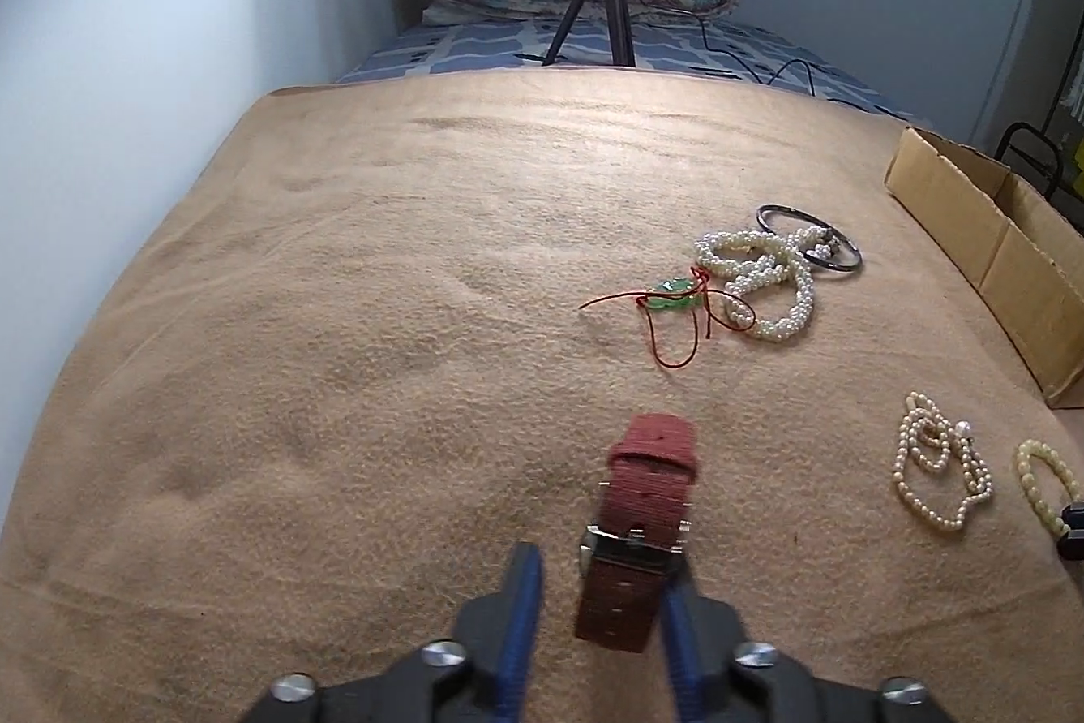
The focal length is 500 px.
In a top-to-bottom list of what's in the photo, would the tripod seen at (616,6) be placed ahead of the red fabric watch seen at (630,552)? yes
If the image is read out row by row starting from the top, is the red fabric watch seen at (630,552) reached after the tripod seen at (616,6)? yes
